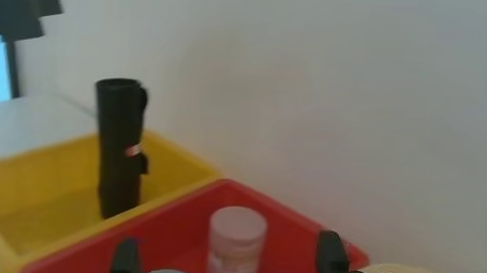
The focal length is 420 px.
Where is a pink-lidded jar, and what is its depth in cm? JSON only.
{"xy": [236, 227], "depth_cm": 36.4}
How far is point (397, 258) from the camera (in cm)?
43.8
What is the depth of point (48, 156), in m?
0.48
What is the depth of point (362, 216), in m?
0.45
